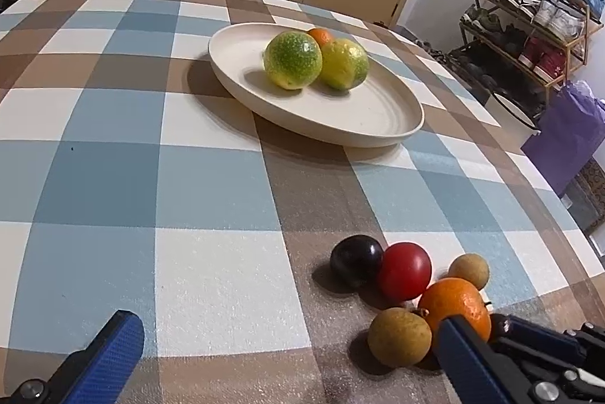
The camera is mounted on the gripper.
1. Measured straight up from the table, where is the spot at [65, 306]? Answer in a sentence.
It's 0.0 centimetres up.
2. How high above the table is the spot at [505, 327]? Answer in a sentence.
Its height is 2.5 centimetres.
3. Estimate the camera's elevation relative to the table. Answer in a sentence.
It's 13.8 centimetres up.
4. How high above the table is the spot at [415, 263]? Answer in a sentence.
It's 2.6 centimetres up.
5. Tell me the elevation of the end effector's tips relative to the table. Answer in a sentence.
The drop is 2.4 centimetres.
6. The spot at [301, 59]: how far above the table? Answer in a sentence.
Its height is 3.8 centimetres.
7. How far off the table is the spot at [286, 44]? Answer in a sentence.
Its height is 4.4 centimetres.
